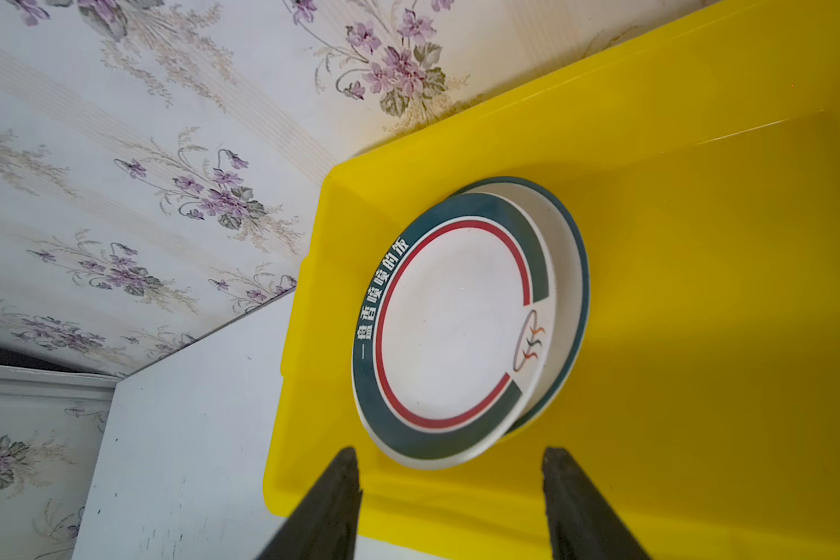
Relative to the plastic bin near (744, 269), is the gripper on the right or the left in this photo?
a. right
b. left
b. left
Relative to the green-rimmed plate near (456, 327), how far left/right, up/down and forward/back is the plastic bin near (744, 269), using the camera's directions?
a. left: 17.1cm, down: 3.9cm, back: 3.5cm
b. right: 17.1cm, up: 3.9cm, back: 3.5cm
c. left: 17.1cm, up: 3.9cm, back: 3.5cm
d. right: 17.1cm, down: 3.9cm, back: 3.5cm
b. right: 17.1cm, up: 3.9cm, back: 3.5cm
